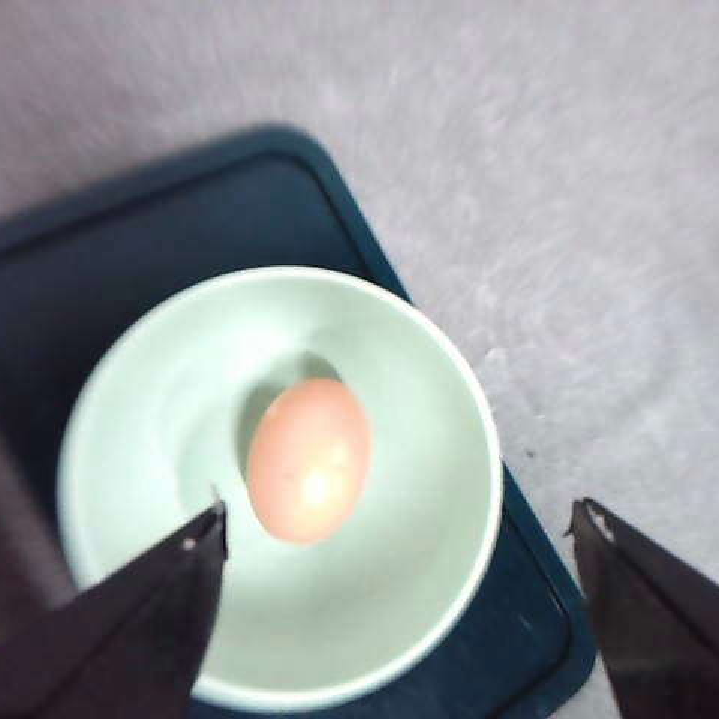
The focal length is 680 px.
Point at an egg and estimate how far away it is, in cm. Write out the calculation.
Position in the image: (307, 460)
Opposite edges: (284, 539), (334, 379)
Span in pixels = √((334 - 284)² + (539 - 379)²) = 168 px
Actual span ≈ 6.2 cm
Depth = focal length × actual span / span in pixels = 680 × 6.2 / 168 = 25.1 cm
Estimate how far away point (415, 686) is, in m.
0.270
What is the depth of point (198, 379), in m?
0.245
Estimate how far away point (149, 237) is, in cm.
27.5
